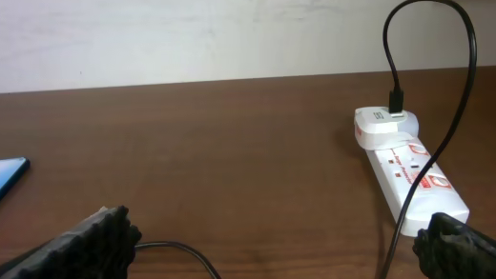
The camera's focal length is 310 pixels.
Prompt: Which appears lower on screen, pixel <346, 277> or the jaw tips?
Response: pixel <346, 277>

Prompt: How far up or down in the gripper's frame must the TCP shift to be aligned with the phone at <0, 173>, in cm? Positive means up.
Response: -15.5

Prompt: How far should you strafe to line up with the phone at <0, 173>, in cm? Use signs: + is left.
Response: +34.7

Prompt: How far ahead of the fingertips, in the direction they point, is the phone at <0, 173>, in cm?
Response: 23.8

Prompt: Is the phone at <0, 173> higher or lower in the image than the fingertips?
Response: higher

